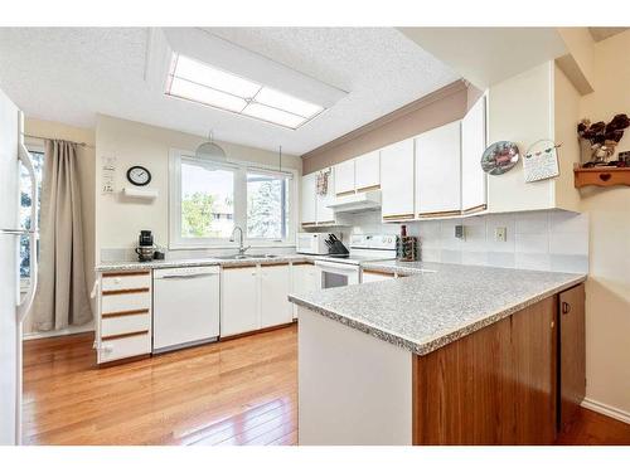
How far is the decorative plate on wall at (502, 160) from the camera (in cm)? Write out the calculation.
Opposite edges: (481, 158), (520, 158)
Real size: about 22.7 cm
Size in the image = 520 - 481 = 39 px
Focal length: about 270 px
Depth = focal length * real size / size in the image = 270 * 22.7 / 39 = 157.2 cm
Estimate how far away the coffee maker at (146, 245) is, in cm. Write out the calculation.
Opposite edges: (145, 229), (145, 261)
Real size: about 32.1 cm
Size in the image = 261 - 229 = 32 px
Depth = focal length * real size / size in the image = 270 * 32.1 / 32 = 270.8 cm
